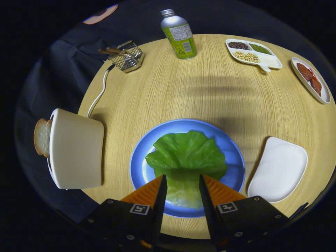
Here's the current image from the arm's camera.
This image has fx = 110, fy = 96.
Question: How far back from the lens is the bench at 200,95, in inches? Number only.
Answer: 8.8

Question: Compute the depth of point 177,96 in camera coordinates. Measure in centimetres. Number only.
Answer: 24.2

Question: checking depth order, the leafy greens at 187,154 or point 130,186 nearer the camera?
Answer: leafy greens at 187,154

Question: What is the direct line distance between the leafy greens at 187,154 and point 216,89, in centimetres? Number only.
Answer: 15.9

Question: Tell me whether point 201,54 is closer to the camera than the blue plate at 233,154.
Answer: Nope.

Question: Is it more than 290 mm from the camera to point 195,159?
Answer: Nope.

